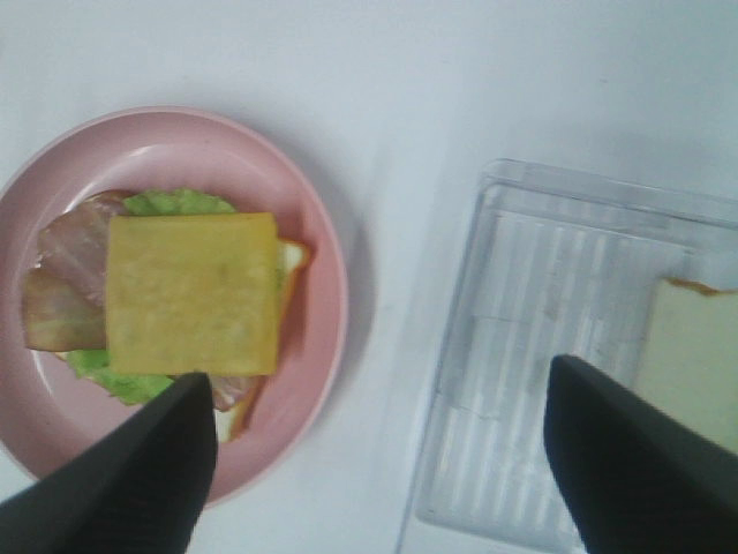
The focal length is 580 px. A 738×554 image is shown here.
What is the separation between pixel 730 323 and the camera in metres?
0.246

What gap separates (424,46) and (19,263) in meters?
0.257

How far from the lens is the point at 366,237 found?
0.322 m

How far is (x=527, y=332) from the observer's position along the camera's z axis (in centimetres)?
31.3

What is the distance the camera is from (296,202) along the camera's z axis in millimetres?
311

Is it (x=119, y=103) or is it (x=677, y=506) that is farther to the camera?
(x=119, y=103)

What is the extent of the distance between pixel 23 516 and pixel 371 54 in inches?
11.65

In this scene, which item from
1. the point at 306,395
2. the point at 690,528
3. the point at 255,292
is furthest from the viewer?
the point at 306,395

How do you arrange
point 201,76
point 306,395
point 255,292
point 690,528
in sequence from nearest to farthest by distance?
point 690,528
point 255,292
point 306,395
point 201,76

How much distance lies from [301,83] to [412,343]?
0.159m

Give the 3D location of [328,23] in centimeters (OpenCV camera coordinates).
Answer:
(-2.3, -13.1, 32.6)

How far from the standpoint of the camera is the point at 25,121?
341 mm

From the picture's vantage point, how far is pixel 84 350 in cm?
29.8

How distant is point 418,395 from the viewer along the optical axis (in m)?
0.317

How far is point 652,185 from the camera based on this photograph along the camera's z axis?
310mm

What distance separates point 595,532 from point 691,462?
0.094ft

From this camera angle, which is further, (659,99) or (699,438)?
(659,99)

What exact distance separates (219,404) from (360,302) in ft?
0.297

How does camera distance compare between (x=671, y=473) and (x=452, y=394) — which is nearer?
(x=671, y=473)

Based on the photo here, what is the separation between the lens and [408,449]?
1.037 feet

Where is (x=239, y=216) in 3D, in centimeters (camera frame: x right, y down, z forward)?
(-6.7, -2.0, 29.5)

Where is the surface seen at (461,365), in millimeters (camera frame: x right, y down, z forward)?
(50, 59, 314)

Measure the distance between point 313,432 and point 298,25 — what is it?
0.228 metres
